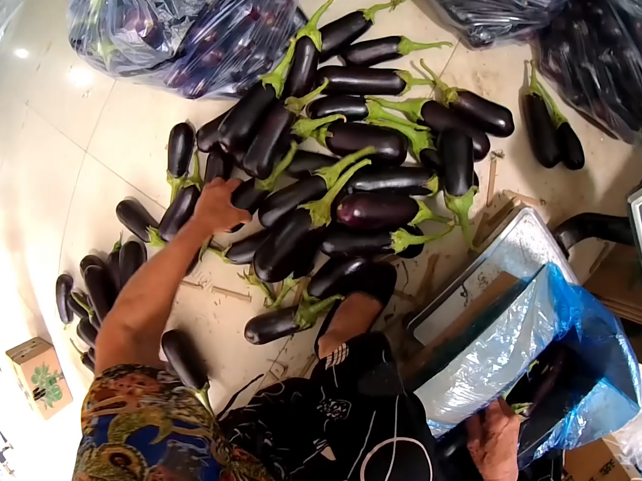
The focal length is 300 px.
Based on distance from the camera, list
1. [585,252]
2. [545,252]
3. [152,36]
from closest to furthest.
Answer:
[152,36], [545,252], [585,252]

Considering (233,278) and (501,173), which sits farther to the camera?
(233,278)

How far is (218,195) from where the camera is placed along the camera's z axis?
47.3 centimetres

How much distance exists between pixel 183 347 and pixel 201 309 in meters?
0.11

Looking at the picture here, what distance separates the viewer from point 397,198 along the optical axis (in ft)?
1.61

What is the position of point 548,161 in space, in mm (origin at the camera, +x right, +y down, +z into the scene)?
(469, -165, 473)

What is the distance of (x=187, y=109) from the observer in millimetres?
591

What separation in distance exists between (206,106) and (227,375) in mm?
657

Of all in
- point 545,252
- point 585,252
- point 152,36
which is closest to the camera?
point 152,36

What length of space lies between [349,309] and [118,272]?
0.54 meters

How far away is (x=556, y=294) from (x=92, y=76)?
1.17 metres

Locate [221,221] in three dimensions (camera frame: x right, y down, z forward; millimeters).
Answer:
(-157, -31, 454)

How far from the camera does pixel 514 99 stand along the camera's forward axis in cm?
50.0

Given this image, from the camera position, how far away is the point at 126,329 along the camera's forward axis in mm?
278

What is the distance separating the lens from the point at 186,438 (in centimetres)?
18.6

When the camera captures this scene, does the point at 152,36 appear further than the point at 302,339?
No

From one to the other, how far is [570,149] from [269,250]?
0.65 metres

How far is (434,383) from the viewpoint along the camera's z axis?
28.2 centimetres

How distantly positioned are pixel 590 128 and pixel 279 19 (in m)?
0.74

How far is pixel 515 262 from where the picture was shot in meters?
0.47

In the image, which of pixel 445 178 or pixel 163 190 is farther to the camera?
pixel 163 190

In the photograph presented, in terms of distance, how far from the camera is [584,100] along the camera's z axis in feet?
1.35

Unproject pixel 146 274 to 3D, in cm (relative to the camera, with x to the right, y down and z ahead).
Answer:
(-22.5, 4.3, 33.9)
